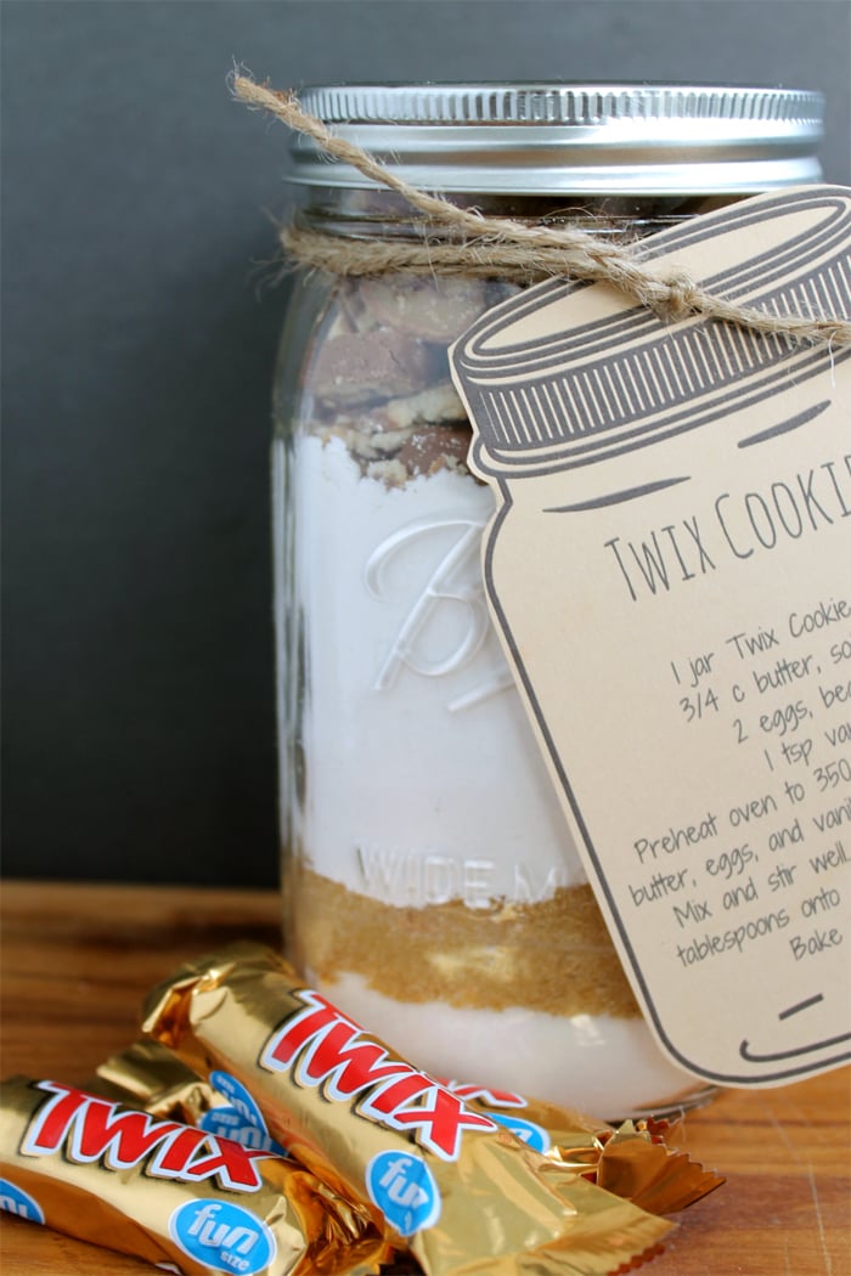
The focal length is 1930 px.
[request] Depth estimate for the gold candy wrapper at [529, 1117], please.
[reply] about 34 cm
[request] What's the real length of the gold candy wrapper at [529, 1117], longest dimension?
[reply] about 11 cm
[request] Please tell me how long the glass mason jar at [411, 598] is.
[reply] about 17 cm
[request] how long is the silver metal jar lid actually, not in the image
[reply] about 8 cm
